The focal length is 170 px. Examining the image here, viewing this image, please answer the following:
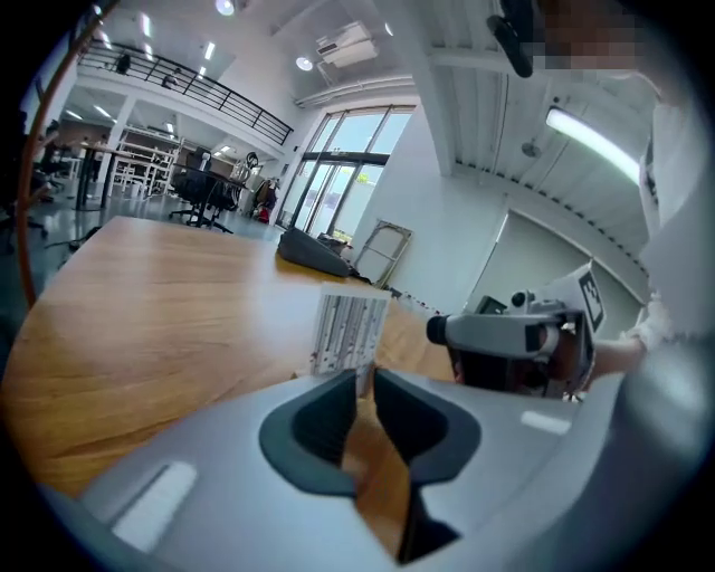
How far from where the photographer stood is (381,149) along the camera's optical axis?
3101mm

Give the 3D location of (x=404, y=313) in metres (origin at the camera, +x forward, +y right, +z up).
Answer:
(0.695, 0.181, -0.109)

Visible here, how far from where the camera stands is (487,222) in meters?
2.208

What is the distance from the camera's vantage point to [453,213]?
2438mm

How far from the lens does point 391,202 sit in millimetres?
2873

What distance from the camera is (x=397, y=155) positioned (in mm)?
2764

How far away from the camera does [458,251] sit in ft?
7.996

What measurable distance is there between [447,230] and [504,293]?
53.37 inches

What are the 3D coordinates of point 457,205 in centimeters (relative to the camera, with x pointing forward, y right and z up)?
(239.1, 155.8, 134.8)

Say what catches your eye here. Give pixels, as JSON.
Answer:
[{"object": "card stand", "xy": [350, 331]}]

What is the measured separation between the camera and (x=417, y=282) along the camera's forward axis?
8.975ft

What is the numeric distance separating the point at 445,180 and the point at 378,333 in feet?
10.687

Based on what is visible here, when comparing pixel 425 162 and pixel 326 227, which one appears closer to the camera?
pixel 425 162

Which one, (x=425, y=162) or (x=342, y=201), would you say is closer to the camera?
(x=425, y=162)

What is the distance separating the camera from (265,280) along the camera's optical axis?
40.3 centimetres

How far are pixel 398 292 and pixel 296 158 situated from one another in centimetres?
470.5

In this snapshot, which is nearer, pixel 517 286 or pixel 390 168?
pixel 517 286

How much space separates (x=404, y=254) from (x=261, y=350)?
2825 mm
